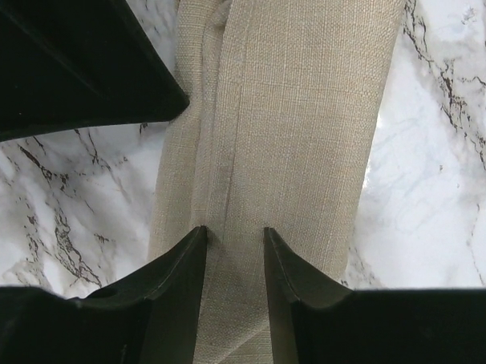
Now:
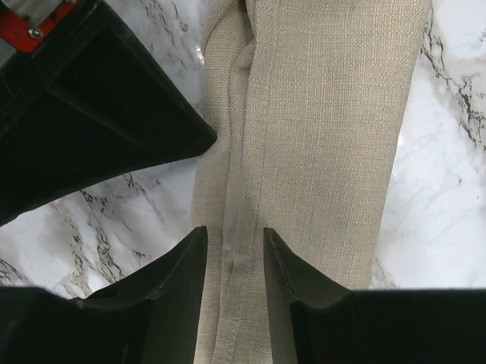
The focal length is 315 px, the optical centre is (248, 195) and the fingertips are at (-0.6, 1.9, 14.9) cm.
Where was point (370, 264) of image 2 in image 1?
[346, 247]
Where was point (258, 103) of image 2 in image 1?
[233, 63]
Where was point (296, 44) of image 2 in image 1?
[275, 4]
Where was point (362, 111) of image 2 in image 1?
[342, 78]
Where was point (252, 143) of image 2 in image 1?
[225, 106]
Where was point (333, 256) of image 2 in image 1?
[307, 235]
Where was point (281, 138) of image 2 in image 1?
[255, 103]
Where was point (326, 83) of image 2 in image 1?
[305, 48]
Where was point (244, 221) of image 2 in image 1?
[216, 194]
